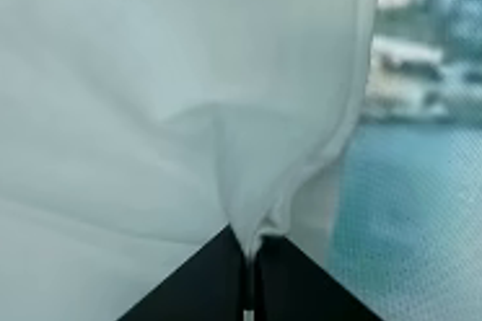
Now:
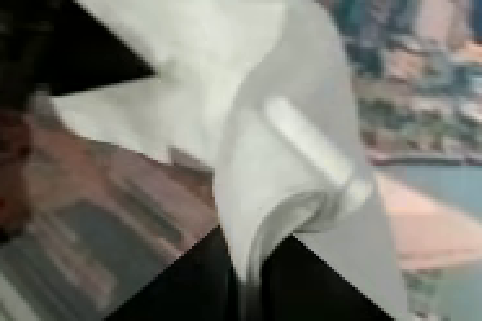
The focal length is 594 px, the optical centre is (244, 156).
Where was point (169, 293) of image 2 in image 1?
on the gripper
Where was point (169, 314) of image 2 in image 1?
on the gripper
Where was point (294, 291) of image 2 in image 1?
on the gripper
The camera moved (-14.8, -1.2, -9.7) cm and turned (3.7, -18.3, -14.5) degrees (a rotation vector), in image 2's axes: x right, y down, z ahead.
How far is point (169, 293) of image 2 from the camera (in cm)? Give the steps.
In image 1: it moves with the camera, so can't triangulate
Estimated depth: about 13.9 cm
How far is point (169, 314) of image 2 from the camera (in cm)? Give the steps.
In image 1: it moves with the camera, so can't triangulate
Estimated depth: about 13.0 cm
